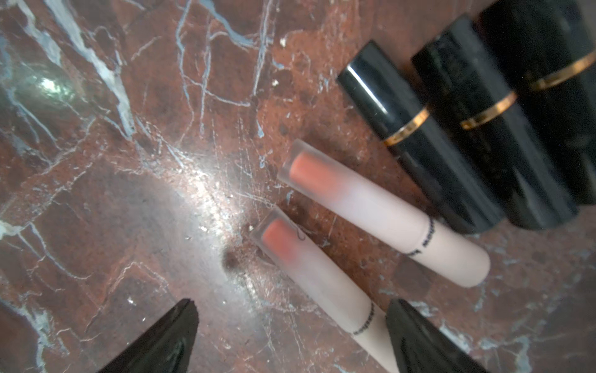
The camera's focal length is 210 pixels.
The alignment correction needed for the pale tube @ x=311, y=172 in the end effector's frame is 0.8 cm to the right and 5.5 cm up.
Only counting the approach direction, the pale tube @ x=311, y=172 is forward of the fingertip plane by 1.6 cm.
